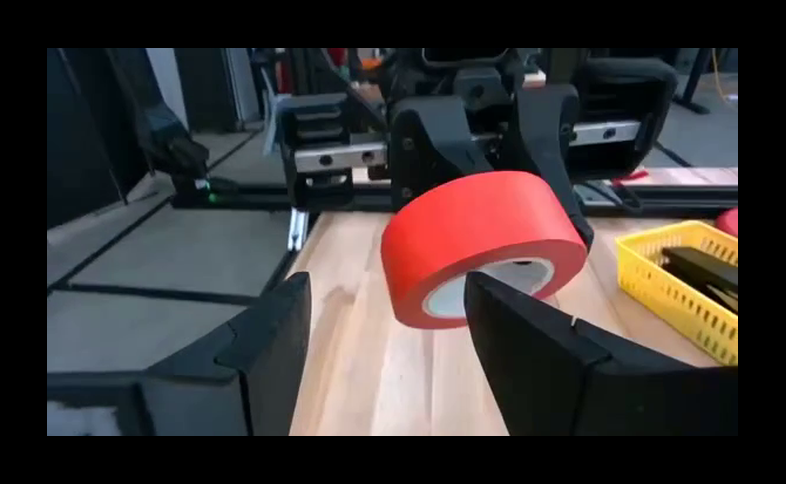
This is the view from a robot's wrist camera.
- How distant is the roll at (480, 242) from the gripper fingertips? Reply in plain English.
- The gap from the gripper tips to the roll at (480, 242) is around 28 millimeters.
